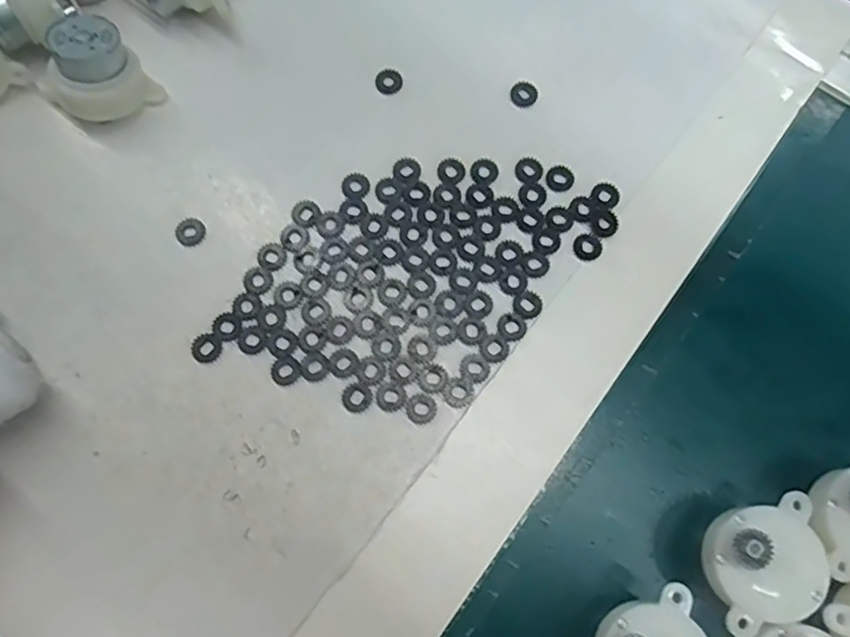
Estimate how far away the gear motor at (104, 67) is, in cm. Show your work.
Edge pixels: (41, 90), (165, 90)
True span ≈ 4.6 cm
Span in pixels = 165 − 41 = 124 px
Focal length ≈ 640 px
Distance = focal length × true span / span in pixels = 640 × 4.6 / 124 = 23.7 cm
